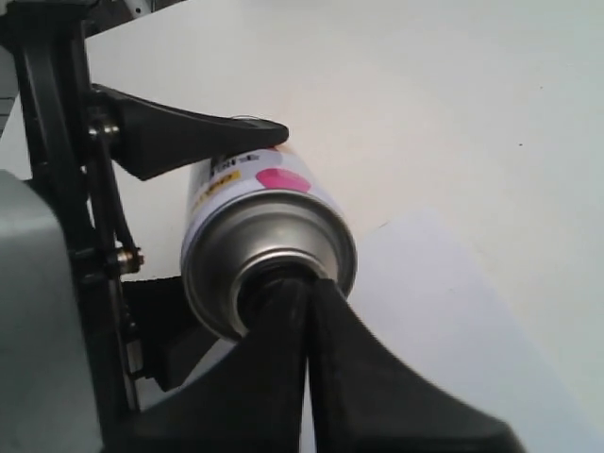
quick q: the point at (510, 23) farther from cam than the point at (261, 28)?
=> Nope
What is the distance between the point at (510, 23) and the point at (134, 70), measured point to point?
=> ~44.4cm
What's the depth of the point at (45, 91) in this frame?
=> ~13.3cm
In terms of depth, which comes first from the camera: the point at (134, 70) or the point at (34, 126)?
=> The point at (34, 126)
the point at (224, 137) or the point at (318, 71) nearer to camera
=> The point at (224, 137)
